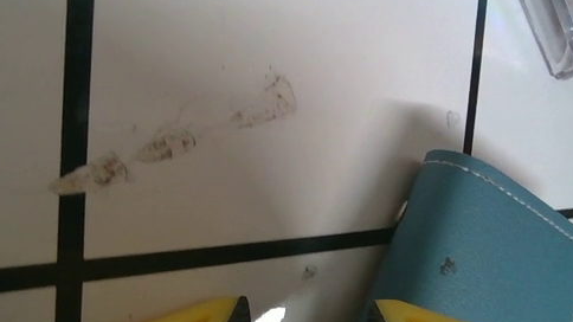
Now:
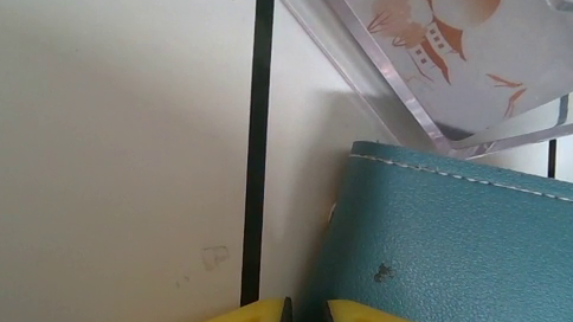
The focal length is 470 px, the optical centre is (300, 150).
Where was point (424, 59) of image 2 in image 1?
out of view
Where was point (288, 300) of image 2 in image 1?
on the gripper
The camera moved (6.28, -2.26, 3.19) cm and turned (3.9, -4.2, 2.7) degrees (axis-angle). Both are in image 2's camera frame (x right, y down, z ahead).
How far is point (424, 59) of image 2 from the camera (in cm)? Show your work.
Match in image 1: out of view, so can't triangulate
Depth by eye ≈ 9.5 cm
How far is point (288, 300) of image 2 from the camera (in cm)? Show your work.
Match in image 1: it moves with the camera, so can't triangulate
Depth by eye ≈ 8.9 cm
